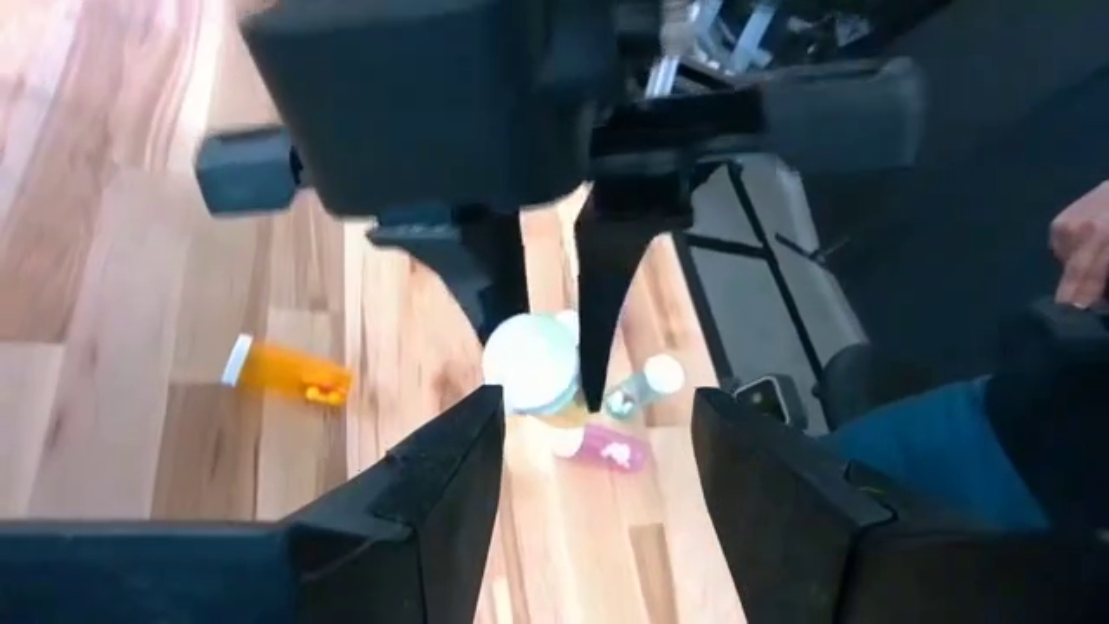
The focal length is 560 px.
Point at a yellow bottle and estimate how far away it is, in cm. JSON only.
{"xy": [267, 366], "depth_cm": 30.4}
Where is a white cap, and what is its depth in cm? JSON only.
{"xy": [664, 373], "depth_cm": 37.6}
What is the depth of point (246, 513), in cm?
27.8
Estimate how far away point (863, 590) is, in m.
0.06
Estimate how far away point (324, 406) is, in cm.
32.1
